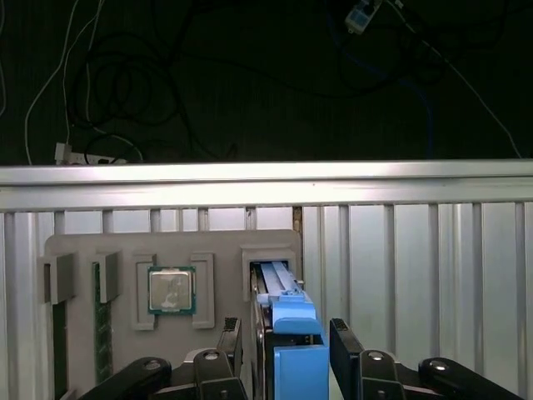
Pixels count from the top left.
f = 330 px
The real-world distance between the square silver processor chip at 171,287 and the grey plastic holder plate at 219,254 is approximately 4 cm.
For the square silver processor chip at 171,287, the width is 3 cm.
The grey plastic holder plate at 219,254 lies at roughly 27 cm from the camera.
